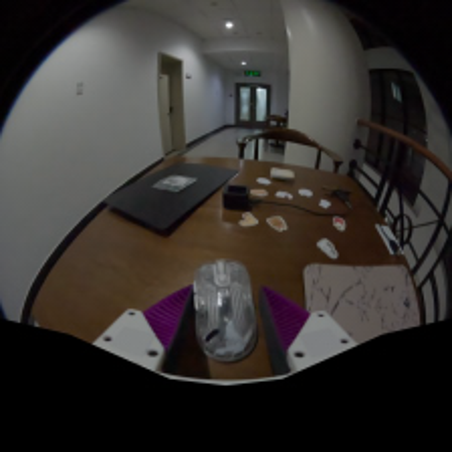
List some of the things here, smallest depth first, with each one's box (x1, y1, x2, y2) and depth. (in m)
1. paper sticker: [317, 238, 339, 258], 0.268 m
2. paper sticker: [266, 216, 289, 232], 0.317 m
3. paper sticker: [333, 216, 347, 232], 0.317 m
4. paper sticker: [238, 212, 258, 228], 0.320 m
5. black power adapter: [222, 186, 250, 210], 0.338 m
6. black laptop: [105, 163, 238, 234], 0.356 m
7. wooden chair: [236, 127, 343, 174], 1.097 m

